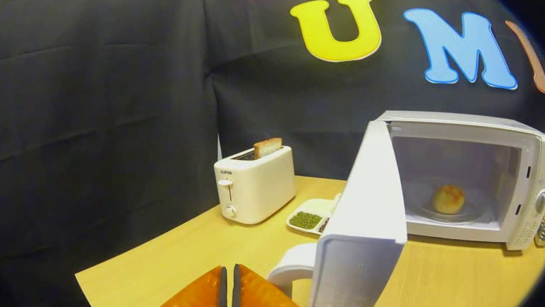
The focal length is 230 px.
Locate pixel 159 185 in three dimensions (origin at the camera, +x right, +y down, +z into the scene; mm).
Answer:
(-433, 137, 805)

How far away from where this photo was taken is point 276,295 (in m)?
0.098

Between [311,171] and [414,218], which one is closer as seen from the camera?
[414,218]

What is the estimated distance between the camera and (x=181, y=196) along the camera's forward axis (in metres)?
0.888

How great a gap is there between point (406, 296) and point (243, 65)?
980 mm

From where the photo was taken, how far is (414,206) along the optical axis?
372 millimetres

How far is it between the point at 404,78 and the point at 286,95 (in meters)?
0.431

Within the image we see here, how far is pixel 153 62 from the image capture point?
0.744 meters

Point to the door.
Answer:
(361, 231)

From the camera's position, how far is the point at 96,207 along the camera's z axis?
59.7 centimetres

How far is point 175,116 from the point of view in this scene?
0.849 metres

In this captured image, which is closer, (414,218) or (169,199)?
(414,218)

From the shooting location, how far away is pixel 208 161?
0.995 m

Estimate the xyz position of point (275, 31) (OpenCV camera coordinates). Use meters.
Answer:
(0.034, -0.546, 0.788)

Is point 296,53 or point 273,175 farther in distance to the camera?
point 296,53

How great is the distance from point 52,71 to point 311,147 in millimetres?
964

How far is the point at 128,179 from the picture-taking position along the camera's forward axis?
2.302 feet

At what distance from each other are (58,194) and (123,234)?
0.992 feet
